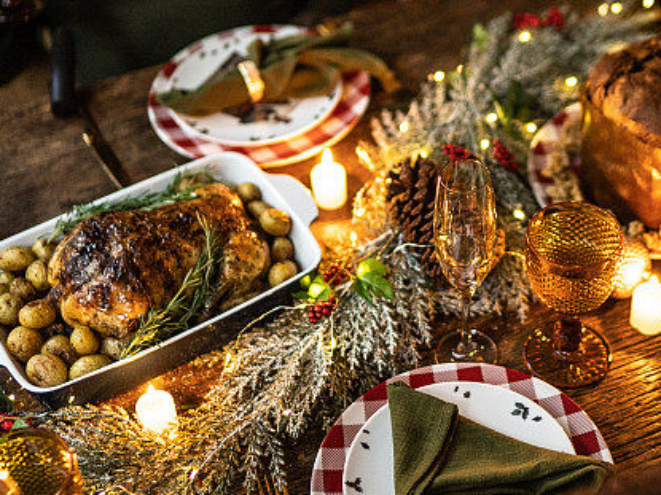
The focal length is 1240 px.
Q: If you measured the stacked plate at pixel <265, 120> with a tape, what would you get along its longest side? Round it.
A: 1 ft
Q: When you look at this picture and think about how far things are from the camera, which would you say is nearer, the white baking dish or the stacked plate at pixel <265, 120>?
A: the white baking dish
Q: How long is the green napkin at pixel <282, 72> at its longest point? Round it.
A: 1 ft
